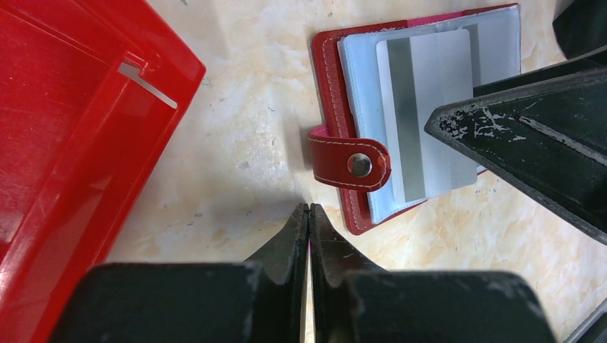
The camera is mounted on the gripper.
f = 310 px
Along the gripper's forward direction, how far do the fingertips have left to the dark red card holder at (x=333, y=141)? (Unit: cm)
1.1 centimeters.
how far left or right do the fingers have to go to be in line with the dark red card holder
(Unit: cm)
1.0 centimeters to the right.
how far sideways is the bright red plastic bin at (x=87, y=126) from the tool tip
A) 5.2 centimeters to the left B) 5.2 centimeters to the right
A
What distance is the bright red plastic bin from the camera at?
A) 13.8 centimeters B) 26.2 centimeters C) 7.2 centimeters
C
